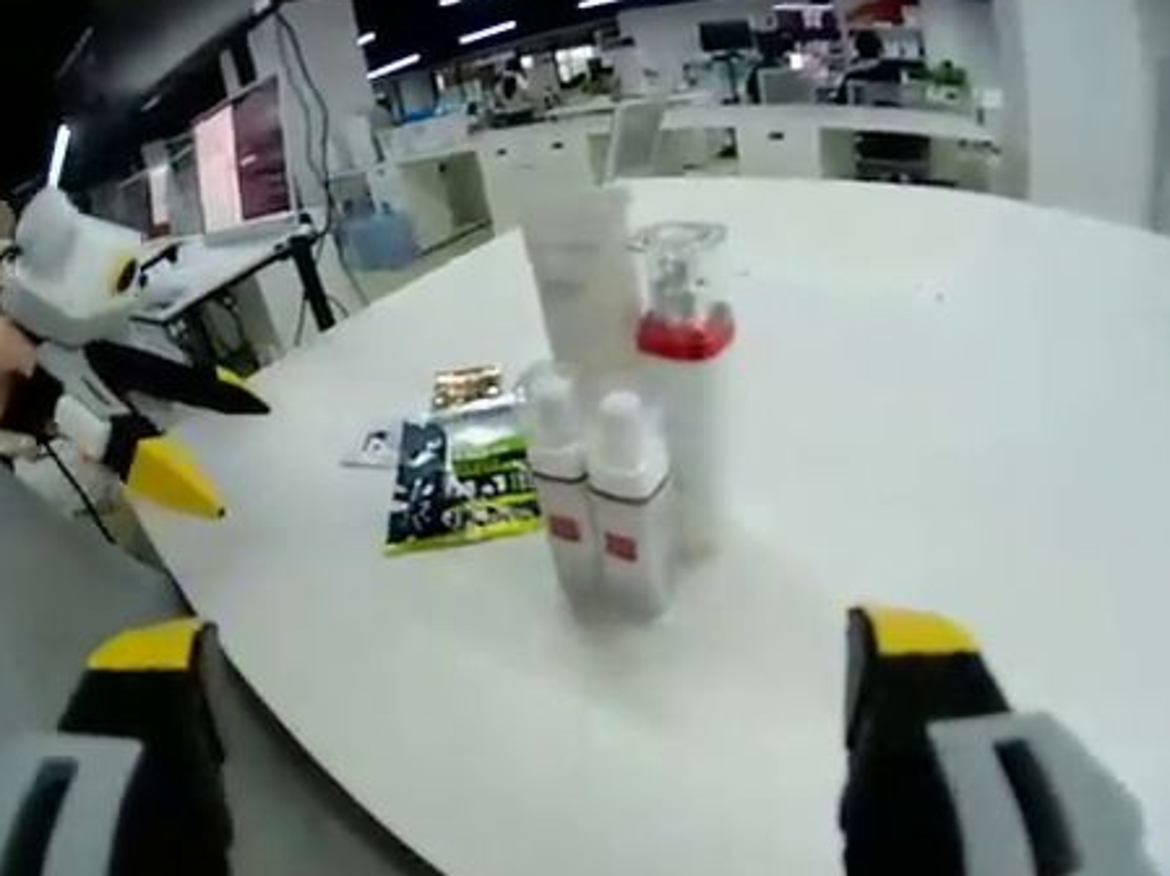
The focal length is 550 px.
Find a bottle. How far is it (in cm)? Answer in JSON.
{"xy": [631, 496], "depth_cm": 20.4}
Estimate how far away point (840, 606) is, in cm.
21.5
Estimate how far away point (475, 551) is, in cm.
30.7
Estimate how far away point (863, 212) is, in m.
0.722
